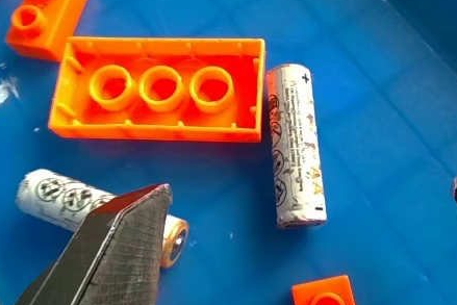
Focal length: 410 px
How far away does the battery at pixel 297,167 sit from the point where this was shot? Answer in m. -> 0.11 m
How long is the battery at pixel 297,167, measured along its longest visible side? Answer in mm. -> 48 mm
